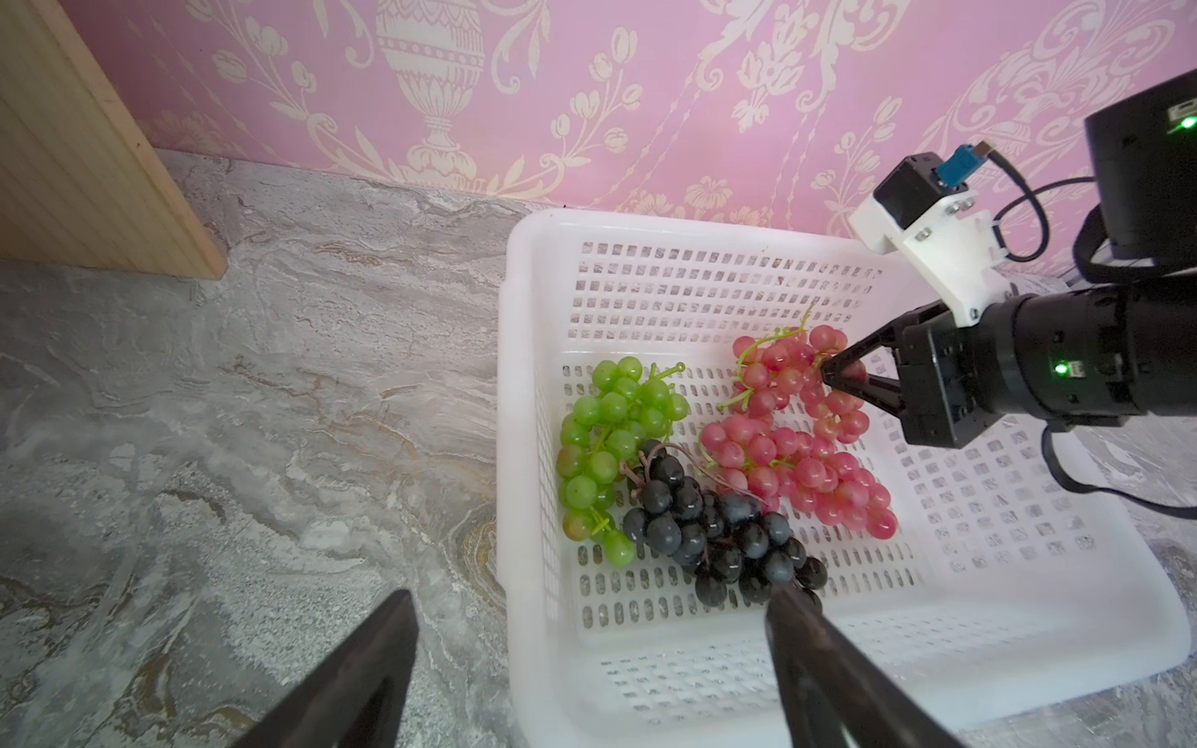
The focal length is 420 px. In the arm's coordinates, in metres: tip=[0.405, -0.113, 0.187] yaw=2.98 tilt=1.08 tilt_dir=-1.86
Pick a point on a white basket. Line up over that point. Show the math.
White basket: pixel (519, 416)
Spot straight below the gripper: (547, 630)
Offset right in the picture: about -0.018 m
Offset up in the picture: about 0.078 m
Picture right, in the arm's axes = (cos(yaw), sin(yaw)) = (cos(2.98), sin(2.98)) = (-0.987, 0.161)
Picture up, in the arm's axes = (-sin(yaw), cos(yaw)) = (-0.161, -0.987)
Move = offset right * picture right + offset up * picture up = -0.018 * (-0.987, 0.161) + 0.078 * (-0.161, -0.987) = (0.005, -0.080) m
Target = tip + move = (0.405, -0.113) + (0.005, -0.080) = (0.410, -0.193) m
Distance to move = sqrt(0.005^2 + (-0.080)^2) = 0.080 m
Lined up before the move (within 0.02 m)? 0.080 >= 0.02, so no
